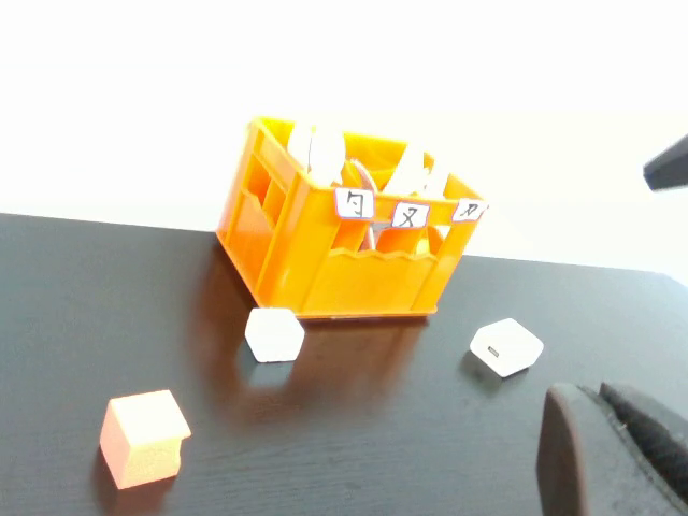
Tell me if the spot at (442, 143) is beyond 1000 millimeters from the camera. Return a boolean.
false
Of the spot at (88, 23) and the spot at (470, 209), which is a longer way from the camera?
the spot at (470, 209)
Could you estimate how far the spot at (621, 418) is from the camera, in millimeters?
approximately 96 millimeters
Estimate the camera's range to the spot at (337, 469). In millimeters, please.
approximately 455 millimeters
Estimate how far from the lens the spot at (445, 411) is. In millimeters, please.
approximately 559 millimeters
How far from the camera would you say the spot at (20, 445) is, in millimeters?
approximately 381 millimeters
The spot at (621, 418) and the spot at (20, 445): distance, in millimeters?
approximately 374 millimeters
